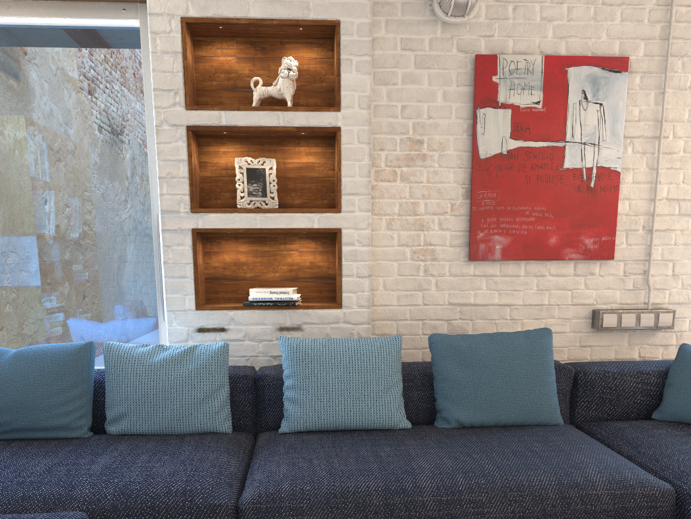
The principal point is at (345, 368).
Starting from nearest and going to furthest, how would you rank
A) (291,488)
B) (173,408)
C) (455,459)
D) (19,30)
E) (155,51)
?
(291,488) < (455,459) < (173,408) < (155,51) < (19,30)

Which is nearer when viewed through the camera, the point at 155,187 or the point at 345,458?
the point at 345,458

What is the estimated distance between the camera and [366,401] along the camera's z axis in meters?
2.39

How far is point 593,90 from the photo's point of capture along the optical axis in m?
2.82

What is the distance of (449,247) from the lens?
294cm

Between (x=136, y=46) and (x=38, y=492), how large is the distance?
212 centimetres

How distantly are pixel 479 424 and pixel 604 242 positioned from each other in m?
1.25

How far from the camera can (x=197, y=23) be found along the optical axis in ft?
8.35

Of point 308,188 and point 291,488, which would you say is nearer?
point 291,488

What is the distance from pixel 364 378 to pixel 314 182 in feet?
3.48

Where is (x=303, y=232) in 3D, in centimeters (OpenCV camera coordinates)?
(-20, -65, 278)

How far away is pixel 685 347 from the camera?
2.69m

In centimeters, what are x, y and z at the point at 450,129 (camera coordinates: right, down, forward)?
(51, -116, 284)

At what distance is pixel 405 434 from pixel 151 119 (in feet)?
6.20

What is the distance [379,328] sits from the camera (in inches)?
118

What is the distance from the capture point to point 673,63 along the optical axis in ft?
9.36

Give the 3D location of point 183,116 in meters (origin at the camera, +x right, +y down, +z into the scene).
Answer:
(-0.71, -1.11, 2.59)

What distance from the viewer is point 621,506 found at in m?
1.89

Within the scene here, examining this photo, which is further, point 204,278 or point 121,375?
point 204,278

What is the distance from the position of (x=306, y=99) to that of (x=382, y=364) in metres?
1.34

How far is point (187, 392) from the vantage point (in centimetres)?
238

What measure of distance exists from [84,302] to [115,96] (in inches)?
39.4

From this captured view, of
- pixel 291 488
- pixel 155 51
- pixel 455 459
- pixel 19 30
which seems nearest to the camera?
pixel 291 488
